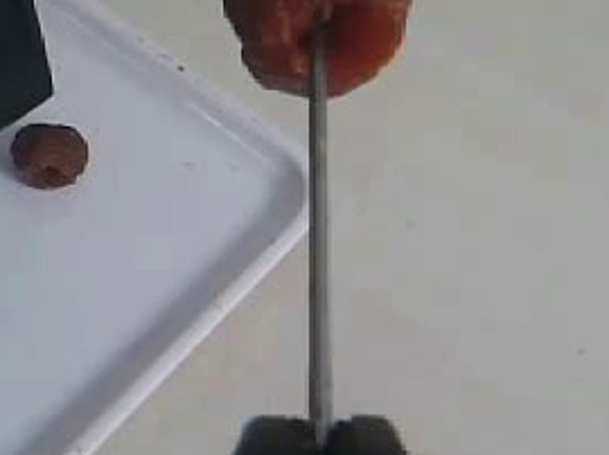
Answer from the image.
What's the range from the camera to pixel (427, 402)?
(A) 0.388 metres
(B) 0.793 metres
A
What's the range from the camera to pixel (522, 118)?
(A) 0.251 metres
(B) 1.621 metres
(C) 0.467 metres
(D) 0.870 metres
C
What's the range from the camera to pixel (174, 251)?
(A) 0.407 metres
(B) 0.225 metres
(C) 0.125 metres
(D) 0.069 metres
A
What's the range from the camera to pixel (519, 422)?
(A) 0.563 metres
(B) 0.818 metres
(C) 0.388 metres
C
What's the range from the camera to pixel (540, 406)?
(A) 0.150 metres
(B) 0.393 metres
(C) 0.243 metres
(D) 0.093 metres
B
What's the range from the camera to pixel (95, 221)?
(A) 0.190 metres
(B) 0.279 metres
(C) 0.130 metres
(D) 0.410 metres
D
